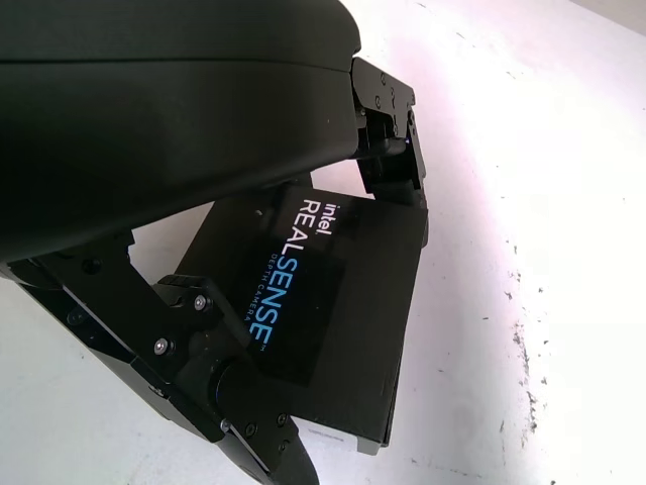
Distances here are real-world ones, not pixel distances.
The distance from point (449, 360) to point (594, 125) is 34 cm.
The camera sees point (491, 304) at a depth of 27 cm.
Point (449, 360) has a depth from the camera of 24 cm.
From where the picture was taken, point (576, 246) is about 33 cm away.
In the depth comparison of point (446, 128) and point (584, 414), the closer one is point (584, 414).
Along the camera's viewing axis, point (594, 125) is 42 cm out.
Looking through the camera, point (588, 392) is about 26 cm away.
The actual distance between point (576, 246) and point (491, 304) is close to 12 cm.
